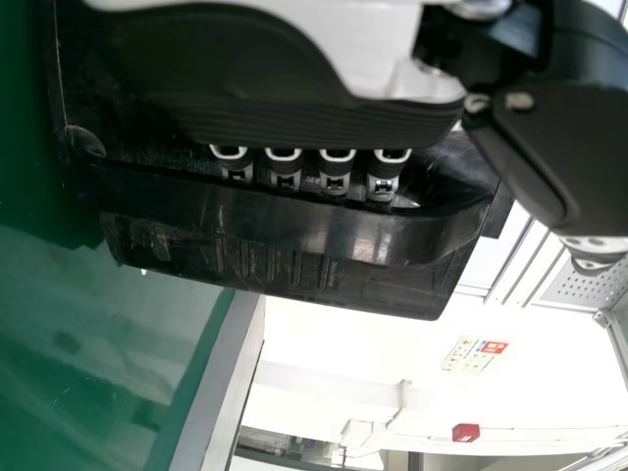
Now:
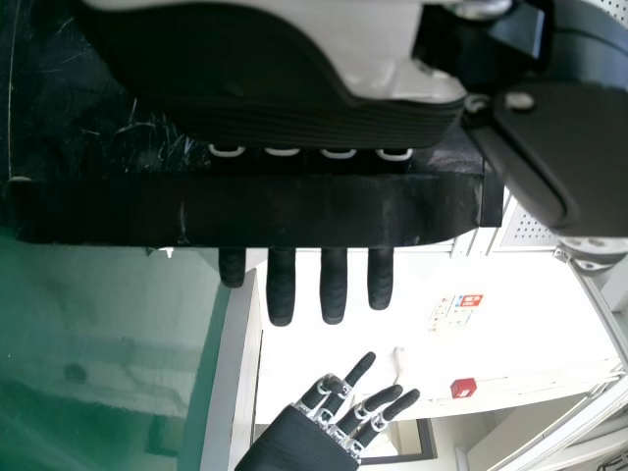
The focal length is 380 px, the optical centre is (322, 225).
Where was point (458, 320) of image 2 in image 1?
[476, 364]
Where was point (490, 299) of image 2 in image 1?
[513, 349]
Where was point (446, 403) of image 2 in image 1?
[444, 444]
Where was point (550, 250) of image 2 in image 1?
[592, 312]
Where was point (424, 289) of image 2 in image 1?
[446, 328]
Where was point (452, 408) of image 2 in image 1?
[449, 449]
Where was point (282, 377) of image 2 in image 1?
[277, 389]
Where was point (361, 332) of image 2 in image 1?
[370, 358]
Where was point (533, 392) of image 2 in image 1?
[535, 446]
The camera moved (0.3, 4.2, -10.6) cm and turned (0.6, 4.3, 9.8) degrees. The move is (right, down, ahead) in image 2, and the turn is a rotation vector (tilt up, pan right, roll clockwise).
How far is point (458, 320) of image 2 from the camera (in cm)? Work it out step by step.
Same point in image 1: (476, 364)
Lens distortion: too large to triangulate
Depth ≈ 116.9 cm
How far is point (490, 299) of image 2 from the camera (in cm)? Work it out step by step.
Same point in image 1: (513, 349)
Lens distortion: too large to triangulate
Depth ≈ 110.9 cm
